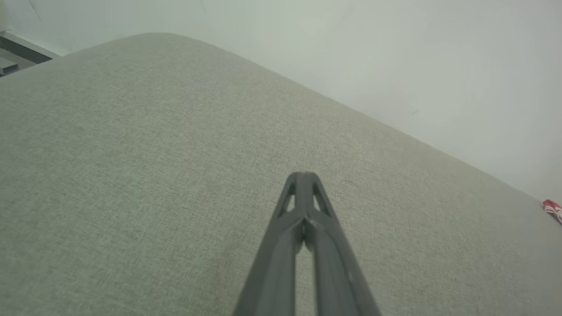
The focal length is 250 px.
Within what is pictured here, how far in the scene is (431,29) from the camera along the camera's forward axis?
1.738ft

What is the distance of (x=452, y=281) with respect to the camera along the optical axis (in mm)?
216

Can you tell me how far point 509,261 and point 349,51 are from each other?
1.689 ft

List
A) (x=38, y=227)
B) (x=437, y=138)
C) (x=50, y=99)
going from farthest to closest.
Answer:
(x=437, y=138), (x=50, y=99), (x=38, y=227)

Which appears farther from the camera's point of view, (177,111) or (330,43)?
(330,43)

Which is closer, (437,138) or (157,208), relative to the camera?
(157,208)

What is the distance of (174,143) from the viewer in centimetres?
23.2

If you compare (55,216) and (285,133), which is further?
(285,133)

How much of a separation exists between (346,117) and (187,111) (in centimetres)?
24.9

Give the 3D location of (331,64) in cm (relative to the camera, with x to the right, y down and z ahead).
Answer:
(12.6, -23.3, 61.4)

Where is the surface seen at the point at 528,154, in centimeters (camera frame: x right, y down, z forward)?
(70.0, -1.2, 62.7)

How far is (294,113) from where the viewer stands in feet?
1.134

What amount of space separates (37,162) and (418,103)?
27.93 inches

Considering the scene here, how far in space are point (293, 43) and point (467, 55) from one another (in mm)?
407

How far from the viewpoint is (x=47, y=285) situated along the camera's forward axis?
0.418ft

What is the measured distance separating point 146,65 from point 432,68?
598 mm

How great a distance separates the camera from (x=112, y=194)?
178mm

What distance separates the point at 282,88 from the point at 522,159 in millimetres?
736

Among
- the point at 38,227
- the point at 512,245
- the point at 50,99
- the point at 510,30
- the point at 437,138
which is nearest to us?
the point at 38,227

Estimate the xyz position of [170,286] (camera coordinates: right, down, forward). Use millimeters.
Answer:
(-69, 80, 148)

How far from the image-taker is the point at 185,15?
618 millimetres

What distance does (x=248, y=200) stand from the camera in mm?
212

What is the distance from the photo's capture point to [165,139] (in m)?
0.233
